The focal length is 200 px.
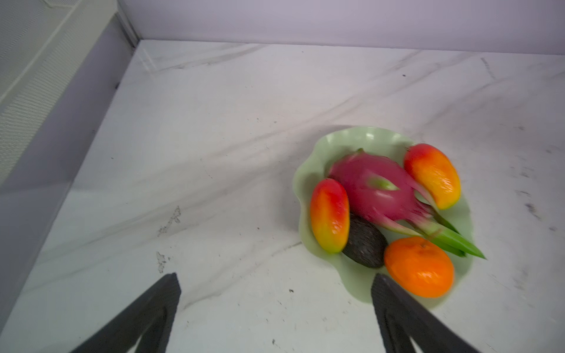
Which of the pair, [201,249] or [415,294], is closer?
[415,294]

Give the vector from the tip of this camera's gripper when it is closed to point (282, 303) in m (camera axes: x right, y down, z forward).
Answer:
(0.006, 0.108, 0.167)

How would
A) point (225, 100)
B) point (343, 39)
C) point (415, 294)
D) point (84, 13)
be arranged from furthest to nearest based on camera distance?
point (343, 39), point (225, 100), point (84, 13), point (415, 294)

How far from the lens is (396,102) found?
16.28 inches

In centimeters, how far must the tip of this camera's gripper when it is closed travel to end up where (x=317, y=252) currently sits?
14.7

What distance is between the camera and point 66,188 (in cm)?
32.5

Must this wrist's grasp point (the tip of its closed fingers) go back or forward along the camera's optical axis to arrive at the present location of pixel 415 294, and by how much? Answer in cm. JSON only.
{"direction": "forward", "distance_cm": 11.4}

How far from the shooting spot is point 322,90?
0.42m

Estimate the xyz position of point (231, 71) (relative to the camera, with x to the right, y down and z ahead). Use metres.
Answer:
(-0.103, -0.213, 0.442)

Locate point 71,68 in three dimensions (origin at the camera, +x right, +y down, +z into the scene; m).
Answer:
(-0.247, -0.118, 0.236)

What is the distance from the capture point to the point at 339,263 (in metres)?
0.23

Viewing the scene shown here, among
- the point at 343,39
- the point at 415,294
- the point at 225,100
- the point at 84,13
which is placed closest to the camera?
the point at 415,294

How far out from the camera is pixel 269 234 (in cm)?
29.7

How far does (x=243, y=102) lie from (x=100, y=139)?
0.883 ft

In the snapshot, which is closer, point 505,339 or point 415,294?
point 415,294

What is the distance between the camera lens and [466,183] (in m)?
0.34

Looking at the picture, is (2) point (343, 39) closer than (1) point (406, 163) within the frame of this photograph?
No

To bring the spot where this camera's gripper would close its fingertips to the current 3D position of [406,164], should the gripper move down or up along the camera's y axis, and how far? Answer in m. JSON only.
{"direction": "up", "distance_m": 0.063}

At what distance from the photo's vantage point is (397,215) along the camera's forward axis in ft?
0.79

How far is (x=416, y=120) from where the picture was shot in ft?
1.29

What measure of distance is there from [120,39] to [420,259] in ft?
2.28

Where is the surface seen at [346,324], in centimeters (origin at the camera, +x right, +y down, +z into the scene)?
(8.8, 17.9, 25.3)

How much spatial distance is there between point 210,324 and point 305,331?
0.12 meters

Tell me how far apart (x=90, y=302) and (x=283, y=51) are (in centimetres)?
54.4

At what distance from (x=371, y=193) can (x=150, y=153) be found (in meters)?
0.36

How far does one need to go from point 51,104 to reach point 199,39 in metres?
0.39

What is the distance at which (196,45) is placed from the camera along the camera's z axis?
47.5cm
